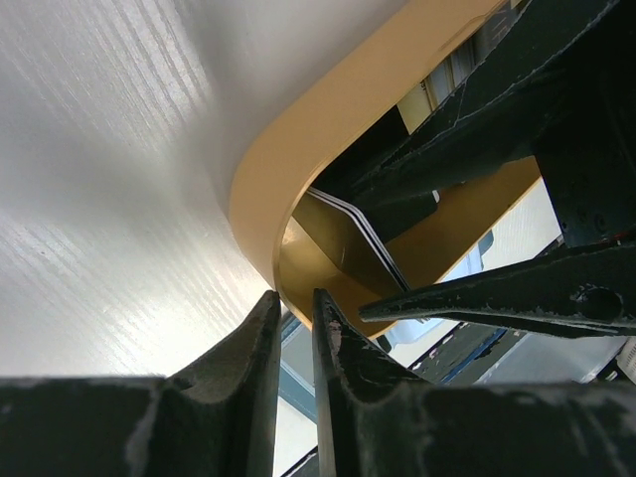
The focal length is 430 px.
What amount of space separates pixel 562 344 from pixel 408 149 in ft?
1.796

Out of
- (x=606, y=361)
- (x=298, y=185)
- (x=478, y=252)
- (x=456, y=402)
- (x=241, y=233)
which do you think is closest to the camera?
(x=456, y=402)

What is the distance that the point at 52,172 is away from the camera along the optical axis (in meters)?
0.122

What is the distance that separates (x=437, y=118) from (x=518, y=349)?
409 mm

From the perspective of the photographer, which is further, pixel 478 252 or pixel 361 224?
pixel 478 252

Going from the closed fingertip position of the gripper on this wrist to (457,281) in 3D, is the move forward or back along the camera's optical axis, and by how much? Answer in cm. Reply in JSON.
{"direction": "back", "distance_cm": 2.3}

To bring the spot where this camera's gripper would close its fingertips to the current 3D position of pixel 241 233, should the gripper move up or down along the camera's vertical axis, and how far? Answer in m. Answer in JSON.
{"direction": "up", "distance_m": 0.021}

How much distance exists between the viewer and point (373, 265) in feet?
0.609

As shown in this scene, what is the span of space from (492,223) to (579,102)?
0.086 metres

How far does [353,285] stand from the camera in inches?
7.80

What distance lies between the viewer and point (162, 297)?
16.7cm

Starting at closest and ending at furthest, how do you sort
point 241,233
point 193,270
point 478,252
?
1. point 241,233
2. point 193,270
3. point 478,252

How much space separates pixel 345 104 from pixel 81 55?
0.076 meters

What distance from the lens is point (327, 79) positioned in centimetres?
14.6

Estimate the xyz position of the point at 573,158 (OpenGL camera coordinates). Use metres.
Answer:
(0.081, 0.025, -0.138)

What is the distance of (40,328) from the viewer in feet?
0.471

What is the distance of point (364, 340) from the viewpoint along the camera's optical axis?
94 mm

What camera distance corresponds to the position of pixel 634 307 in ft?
0.299

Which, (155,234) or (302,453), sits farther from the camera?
(302,453)

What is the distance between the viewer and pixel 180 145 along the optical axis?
0.463 ft

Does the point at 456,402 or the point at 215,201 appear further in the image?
the point at 215,201

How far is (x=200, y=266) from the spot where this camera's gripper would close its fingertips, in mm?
46

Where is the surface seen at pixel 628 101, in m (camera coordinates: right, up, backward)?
(0.078, 0.035, -0.111)

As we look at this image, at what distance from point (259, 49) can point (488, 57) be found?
0.232 ft

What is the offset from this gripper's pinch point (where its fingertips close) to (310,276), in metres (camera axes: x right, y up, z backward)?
(0.005, 0.003, -0.037)

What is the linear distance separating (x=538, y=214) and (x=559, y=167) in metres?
0.207

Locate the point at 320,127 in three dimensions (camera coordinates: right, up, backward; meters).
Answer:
(0.001, 0.034, -0.133)
